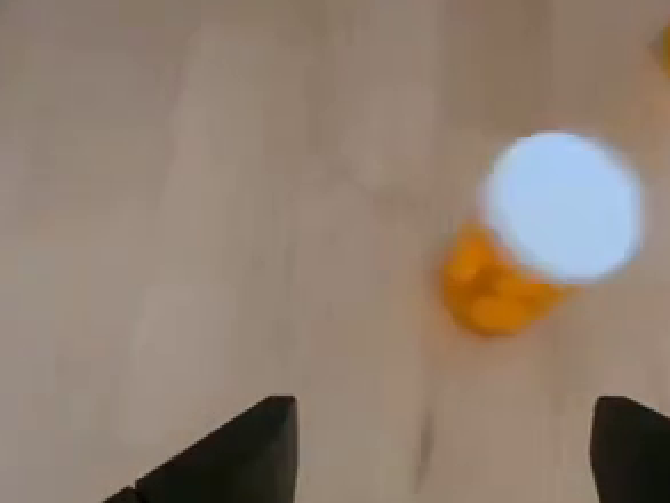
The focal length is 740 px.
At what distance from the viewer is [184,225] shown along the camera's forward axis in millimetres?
252

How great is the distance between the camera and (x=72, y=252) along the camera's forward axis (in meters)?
0.24

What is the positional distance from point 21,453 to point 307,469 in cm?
8.4

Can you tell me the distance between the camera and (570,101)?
0.30 metres

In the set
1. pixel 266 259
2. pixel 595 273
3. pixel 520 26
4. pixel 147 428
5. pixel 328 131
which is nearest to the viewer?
pixel 595 273

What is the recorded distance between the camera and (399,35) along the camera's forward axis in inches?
11.78

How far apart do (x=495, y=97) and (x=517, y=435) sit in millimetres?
133

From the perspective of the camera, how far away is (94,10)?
0.28 metres

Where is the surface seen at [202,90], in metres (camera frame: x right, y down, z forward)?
(-0.048, -0.058, 0.274)

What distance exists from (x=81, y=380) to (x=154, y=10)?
0.14m

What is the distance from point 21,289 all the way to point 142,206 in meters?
0.05

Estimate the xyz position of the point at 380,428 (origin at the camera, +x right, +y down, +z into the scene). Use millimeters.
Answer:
(15, 57, 235)

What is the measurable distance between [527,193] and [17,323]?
15.8cm

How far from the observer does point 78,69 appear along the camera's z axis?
0.883 feet

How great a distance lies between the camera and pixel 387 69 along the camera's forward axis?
29.2 centimetres

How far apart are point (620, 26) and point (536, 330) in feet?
0.49

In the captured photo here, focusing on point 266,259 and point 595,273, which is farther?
point 266,259

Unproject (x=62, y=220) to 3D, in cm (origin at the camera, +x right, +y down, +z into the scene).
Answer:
(-8.9, -1.0, 24.6)

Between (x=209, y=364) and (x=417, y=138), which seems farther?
(x=417, y=138)

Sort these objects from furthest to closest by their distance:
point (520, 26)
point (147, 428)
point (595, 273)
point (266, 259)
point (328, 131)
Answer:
point (520, 26)
point (328, 131)
point (266, 259)
point (147, 428)
point (595, 273)

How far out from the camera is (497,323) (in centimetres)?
24.5

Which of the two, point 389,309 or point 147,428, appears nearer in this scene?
point 147,428

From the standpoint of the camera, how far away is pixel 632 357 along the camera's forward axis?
0.852ft
